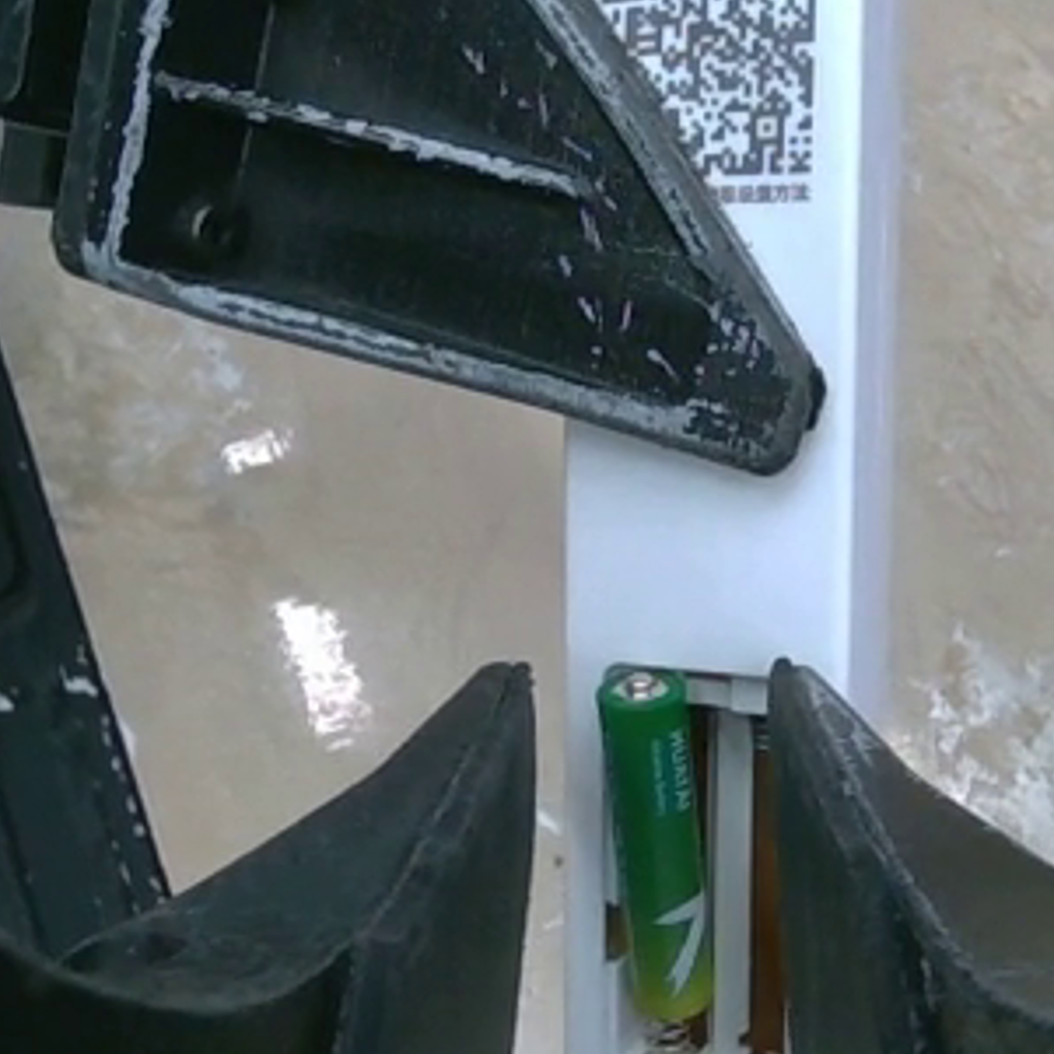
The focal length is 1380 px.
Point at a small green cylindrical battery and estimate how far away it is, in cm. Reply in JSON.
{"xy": [646, 705], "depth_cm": 15.4}
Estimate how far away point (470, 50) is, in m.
0.151
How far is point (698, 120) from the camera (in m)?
0.150
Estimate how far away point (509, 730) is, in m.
0.121
